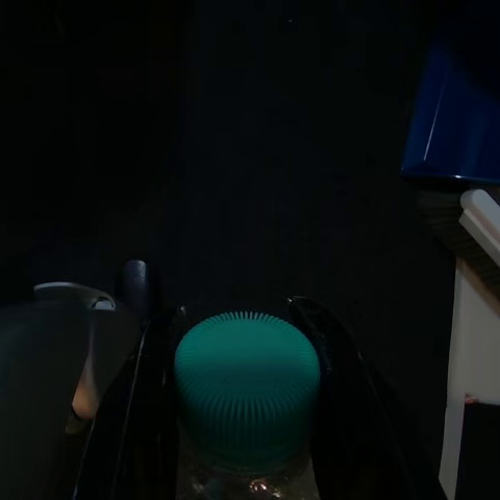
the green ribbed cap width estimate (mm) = 24
